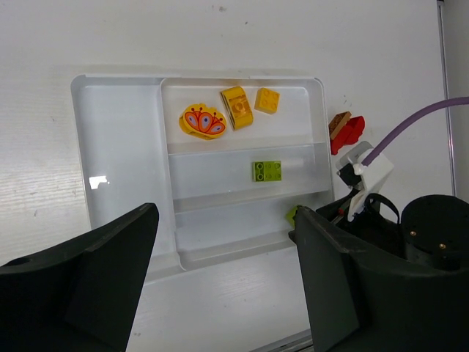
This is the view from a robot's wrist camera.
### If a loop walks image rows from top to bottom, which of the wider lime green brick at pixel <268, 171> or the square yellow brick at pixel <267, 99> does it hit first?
the square yellow brick

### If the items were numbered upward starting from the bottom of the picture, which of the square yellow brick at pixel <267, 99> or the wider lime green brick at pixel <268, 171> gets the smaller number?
the wider lime green brick

